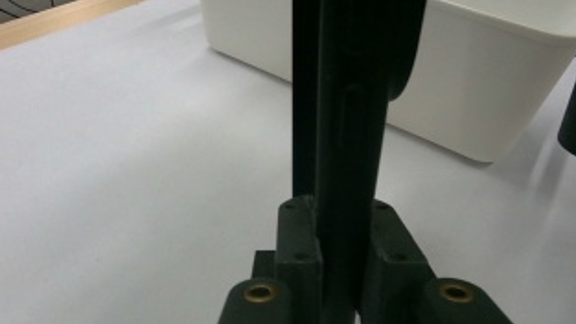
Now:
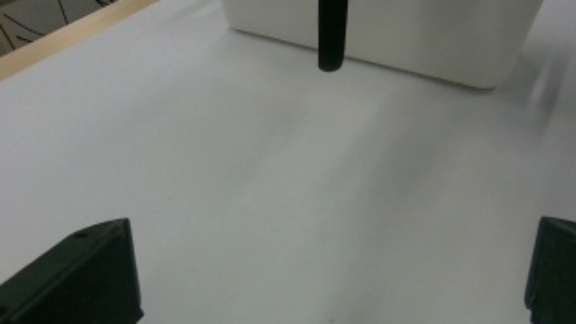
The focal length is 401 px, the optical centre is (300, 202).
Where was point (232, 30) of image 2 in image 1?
[211, 50]
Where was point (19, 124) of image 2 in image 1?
out of view
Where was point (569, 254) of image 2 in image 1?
on the gripper
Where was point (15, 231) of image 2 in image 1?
out of view
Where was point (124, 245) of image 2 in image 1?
on the gripper
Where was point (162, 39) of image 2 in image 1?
[131, 49]
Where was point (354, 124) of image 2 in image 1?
hidden
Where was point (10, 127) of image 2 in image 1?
out of view
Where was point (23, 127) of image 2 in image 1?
out of view
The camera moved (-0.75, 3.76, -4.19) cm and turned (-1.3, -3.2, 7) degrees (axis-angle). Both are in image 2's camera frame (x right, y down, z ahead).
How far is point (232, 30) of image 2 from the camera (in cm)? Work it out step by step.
Same point in image 1: (211, 50)
Lens distortion: small
With the camera's turn undone = (211, 50) rotated by (1.3, 3.2, -7) degrees = (215, 52)
Parallax in y = 52 - 30 = 22 px
Pixels from centre = 52 - 202 = -150 px
Depth = (focal length * move down - pixels from centre * move ahead) / parallax = (401 * 3.76 - (-150) * (-4.19)) / 22 = (1507.76 - 628.5) / 22 = 879.26 / 22 = 40.0 cm
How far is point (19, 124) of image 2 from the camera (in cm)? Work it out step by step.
Same point in image 1: out of view, so can't triangulate
Depth by eye ≈ 30.4 cm
